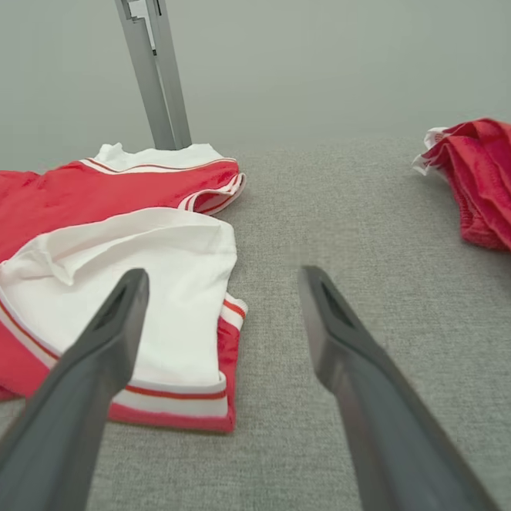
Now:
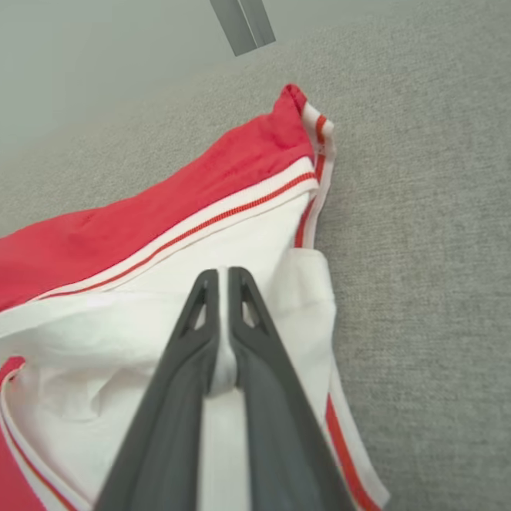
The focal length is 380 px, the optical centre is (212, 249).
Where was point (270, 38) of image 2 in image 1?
[187, 141]
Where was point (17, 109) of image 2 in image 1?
out of view
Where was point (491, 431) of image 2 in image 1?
[309, 449]
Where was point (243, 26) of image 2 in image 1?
[166, 126]
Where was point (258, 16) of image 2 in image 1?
[180, 122]
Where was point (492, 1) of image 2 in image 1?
[342, 170]
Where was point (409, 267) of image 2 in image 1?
[271, 340]
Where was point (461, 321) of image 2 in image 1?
[298, 378]
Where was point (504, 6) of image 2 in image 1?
[348, 175]
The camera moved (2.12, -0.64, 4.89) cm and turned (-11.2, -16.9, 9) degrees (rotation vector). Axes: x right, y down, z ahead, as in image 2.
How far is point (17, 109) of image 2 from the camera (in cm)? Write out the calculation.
Same point in image 1: out of view, so can't triangulate
Depth by eye ≈ 83.7 cm
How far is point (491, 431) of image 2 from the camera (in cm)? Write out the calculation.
Same point in image 1: (309, 449)
Lens distortion: too large to triangulate
Depth by eye ≈ 9.8 cm
